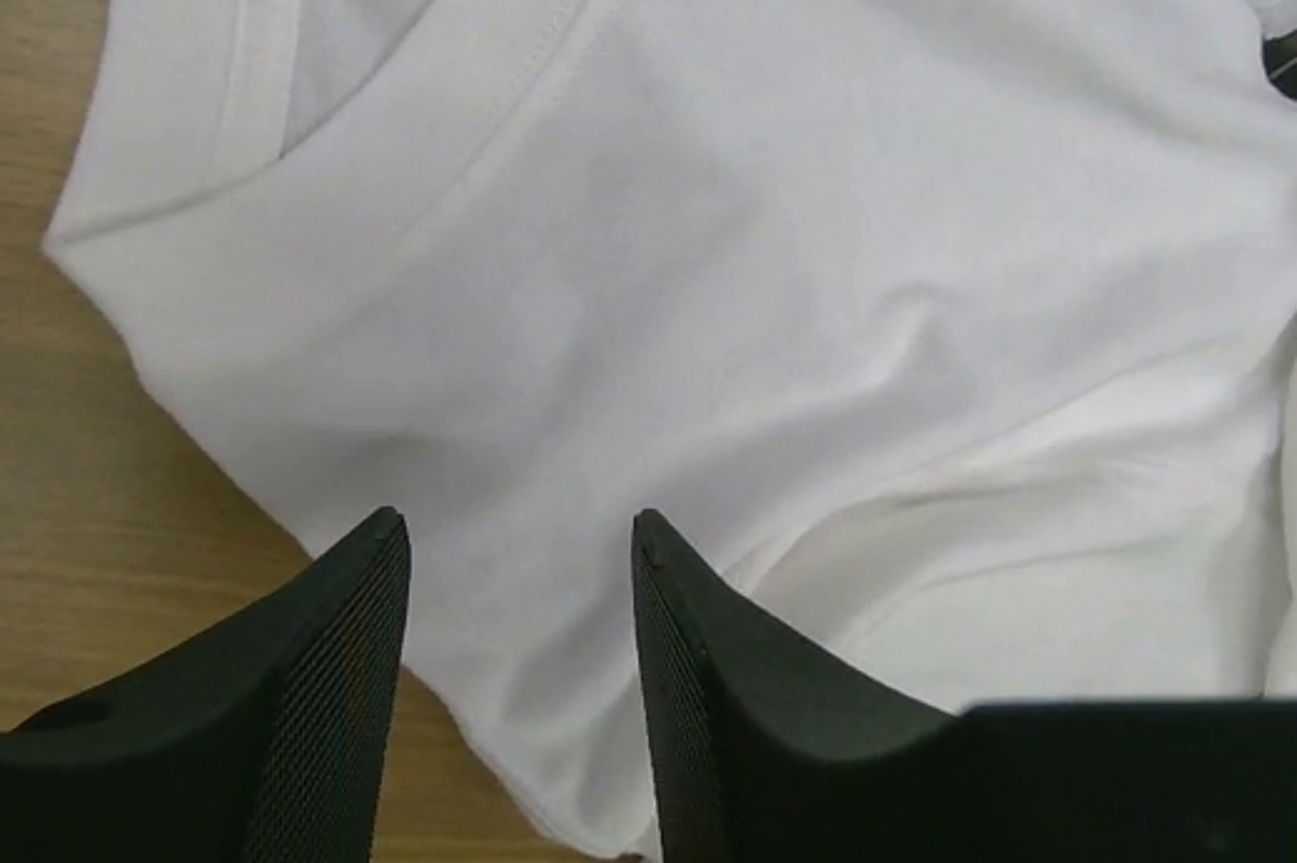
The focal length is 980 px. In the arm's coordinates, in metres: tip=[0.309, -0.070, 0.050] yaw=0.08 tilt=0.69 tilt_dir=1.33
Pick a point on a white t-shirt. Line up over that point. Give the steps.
White t-shirt: pixel (811, 178)
Going straight down, the gripper lands at: (471, 463)
Gap right in the image ≈ 0.067 m
Gap up in the image ≈ 0.052 m
Image right, in the arm's axes = (cos(yaw), sin(yaw)) = (cos(0.08), sin(0.08)) = (0.997, 0.080)
Image up, in the arm's axes = (-sin(yaw), cos(yaw)) = (-0.080, 0.997)
Move = gap right · image right + gap up · image up = 0.067 · (0.997, 0.080) + 0.052 · (-0.080, 0.997) = (0.063, 0.057) m
New position = tip + move = (0.309, -0.070) + (0.063, 0.057) = (0.372, -0.013) m
Length of the move = √(0.063² + 0.057²) = 0.085 m
Lined up to begin with (within 0.02 m)? 0.085 ≥ 0.02, so no
